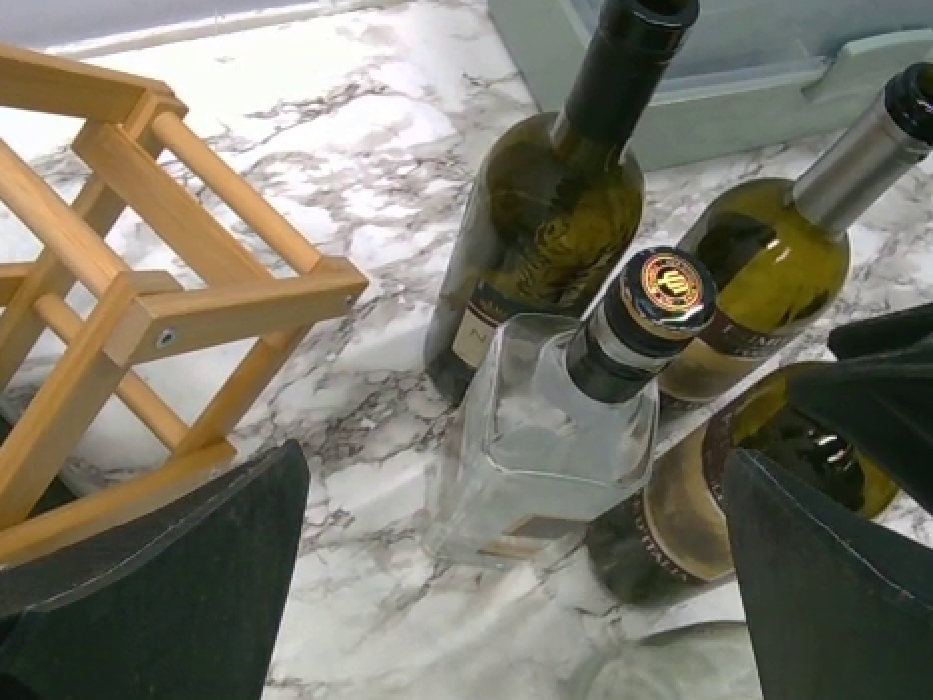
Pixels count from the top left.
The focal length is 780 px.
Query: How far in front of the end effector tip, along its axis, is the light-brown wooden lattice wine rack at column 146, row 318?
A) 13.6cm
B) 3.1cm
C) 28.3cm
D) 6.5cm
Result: D
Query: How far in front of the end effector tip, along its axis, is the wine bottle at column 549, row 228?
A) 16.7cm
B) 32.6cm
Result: A
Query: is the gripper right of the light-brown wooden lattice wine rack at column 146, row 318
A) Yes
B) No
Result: A
